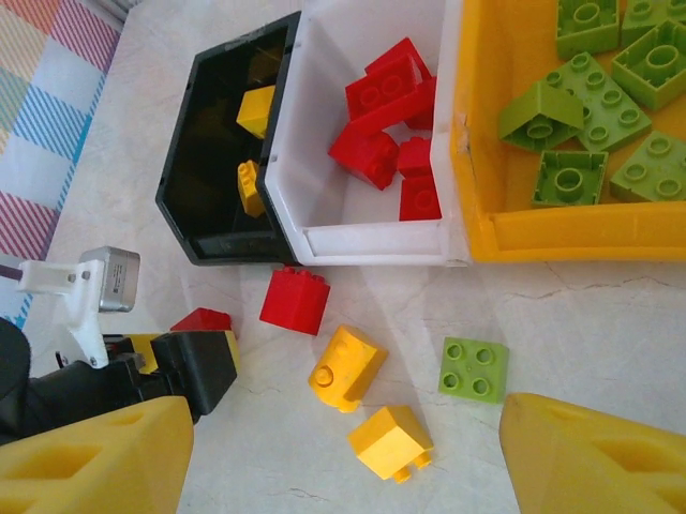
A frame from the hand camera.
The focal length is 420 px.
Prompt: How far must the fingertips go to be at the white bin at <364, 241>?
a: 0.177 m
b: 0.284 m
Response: a

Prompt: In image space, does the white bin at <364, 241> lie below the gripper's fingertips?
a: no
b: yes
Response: a

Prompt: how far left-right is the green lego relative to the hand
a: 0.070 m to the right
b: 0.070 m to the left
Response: a

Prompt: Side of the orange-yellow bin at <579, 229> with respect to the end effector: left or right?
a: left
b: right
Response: b

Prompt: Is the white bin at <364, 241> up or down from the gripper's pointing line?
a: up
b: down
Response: b

